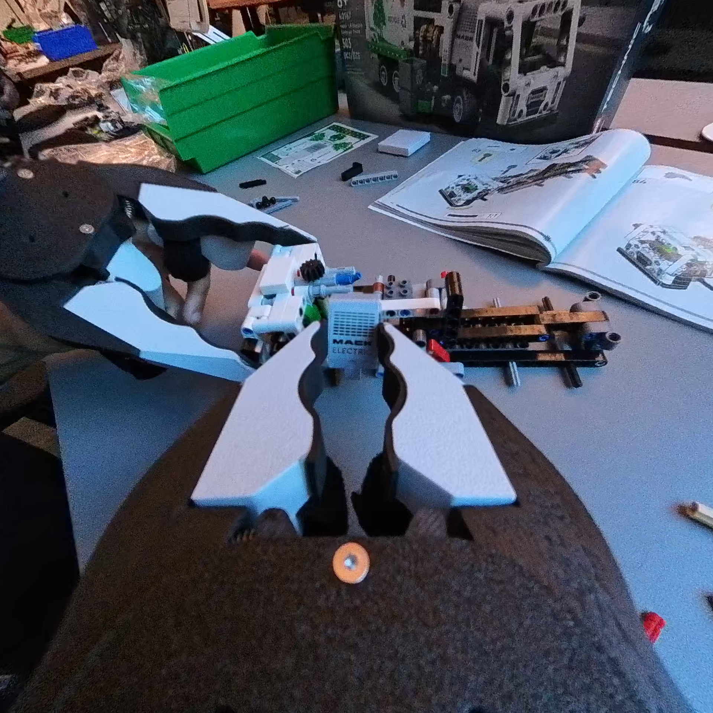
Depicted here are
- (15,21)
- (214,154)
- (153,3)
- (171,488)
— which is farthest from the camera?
(15,21)

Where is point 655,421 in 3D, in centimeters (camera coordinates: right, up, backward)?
(15.7, -3.4, -15.6)

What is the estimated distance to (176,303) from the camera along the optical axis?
0.725 ft

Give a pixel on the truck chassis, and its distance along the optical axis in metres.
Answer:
[483,332], 0.181 metres

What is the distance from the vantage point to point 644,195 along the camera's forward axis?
253 millimetres

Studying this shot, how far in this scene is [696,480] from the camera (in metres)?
0.139

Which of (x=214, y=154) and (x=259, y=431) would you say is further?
(x=214, y=154)

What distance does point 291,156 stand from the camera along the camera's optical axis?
0.436m

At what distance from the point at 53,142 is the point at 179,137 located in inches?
23.70

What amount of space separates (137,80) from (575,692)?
645mm

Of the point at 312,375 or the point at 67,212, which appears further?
the point at 67,212

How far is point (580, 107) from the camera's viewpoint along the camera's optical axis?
0.292 metres

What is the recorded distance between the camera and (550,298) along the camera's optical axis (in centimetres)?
21.4

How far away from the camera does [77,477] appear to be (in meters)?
0.190

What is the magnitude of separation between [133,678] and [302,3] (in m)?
3.861

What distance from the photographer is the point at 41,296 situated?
0.139m

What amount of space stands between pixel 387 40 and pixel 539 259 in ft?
1.211

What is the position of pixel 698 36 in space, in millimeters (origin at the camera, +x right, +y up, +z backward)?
(923, 862, -807)
